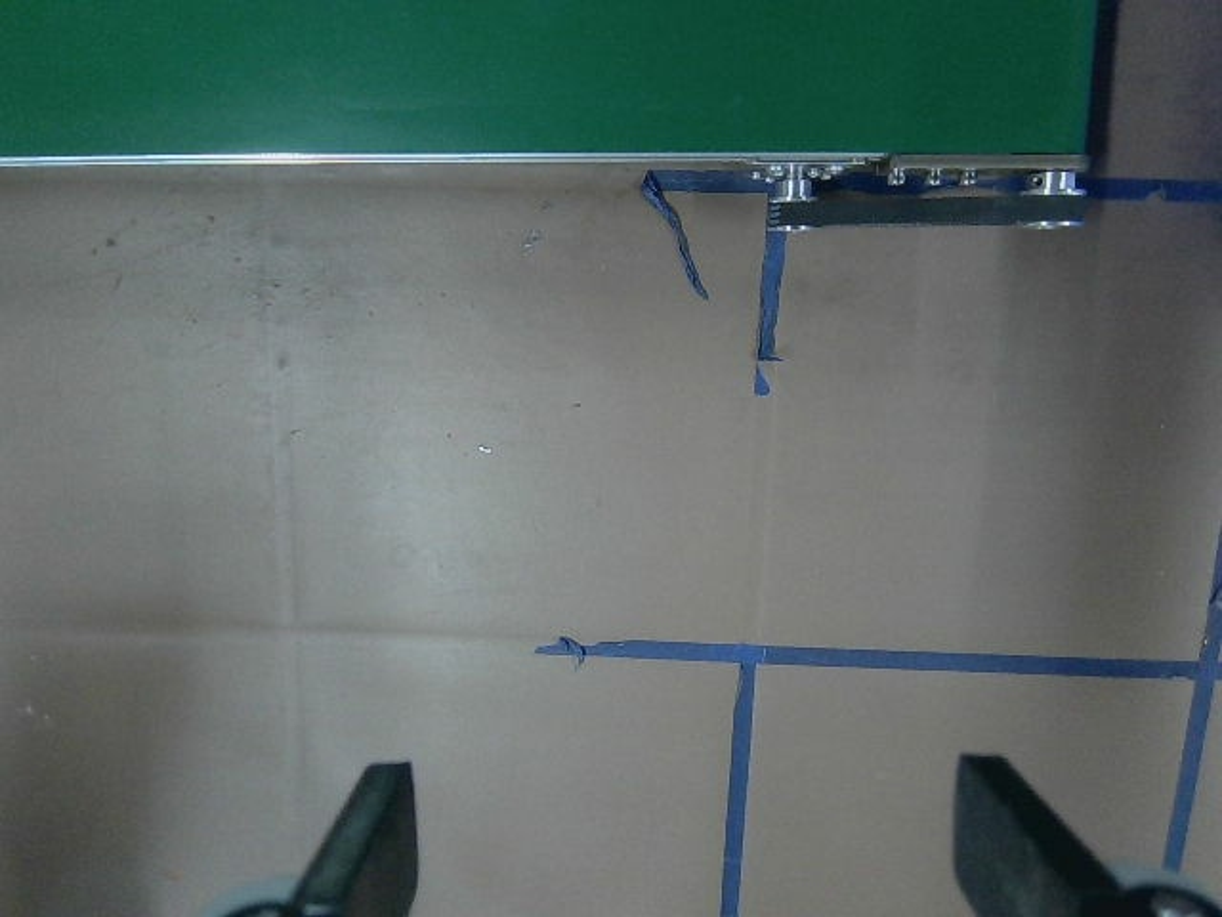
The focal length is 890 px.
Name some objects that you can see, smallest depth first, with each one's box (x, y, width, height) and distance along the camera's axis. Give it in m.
- blue tape: [655, 170, 567, 34], 0.418 m
- blue tape: [642, 172, 66, 128], 0.428 m
- blue tape: [754, 231, 35, 166], 0.431 m
- blue tape: [720, 663, 36, 254], 0.479 m

